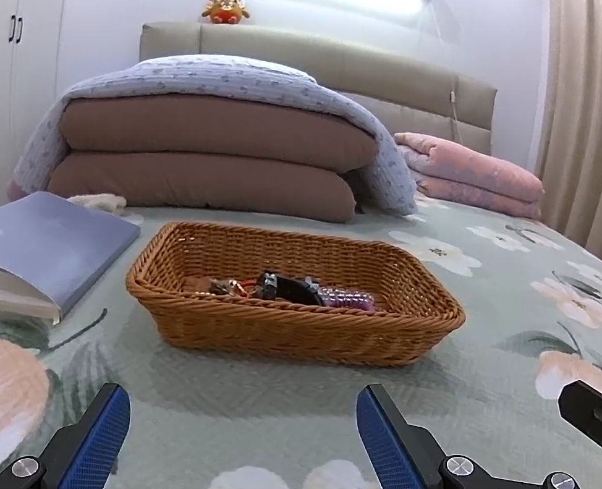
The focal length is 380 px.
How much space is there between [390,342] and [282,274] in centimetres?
16.7

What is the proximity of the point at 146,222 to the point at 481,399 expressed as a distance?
1.783ft

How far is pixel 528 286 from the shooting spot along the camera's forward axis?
620 millimetres

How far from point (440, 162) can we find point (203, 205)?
96.4cm

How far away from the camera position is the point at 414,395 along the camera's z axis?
0.957ft

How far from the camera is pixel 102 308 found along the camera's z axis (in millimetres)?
334

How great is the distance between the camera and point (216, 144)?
682 mm

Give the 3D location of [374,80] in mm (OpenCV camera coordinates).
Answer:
(379, -805, 1738)

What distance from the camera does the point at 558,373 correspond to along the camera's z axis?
0.353m

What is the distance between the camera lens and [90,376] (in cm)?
24.2

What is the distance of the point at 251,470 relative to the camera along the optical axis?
199 mm

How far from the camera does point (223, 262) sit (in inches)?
16.73

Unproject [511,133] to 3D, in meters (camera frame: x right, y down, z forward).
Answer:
(1.349, -0.725, 2.097)

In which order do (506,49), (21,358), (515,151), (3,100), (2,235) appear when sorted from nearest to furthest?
(21,358) → (2,235) → (3,100) → (506,49) → (515,151)

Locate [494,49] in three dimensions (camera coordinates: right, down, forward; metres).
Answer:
(1.213, -1.211, 1.906)

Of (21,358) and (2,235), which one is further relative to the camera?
(2,235)

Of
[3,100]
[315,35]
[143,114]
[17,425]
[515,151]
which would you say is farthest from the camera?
[515,151]

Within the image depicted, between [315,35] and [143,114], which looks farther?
[315,35]

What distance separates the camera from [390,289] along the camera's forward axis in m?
0.432

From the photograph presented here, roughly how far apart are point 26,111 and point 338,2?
1.634 m

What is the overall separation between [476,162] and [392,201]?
0.707m

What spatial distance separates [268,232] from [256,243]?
18 millimetres
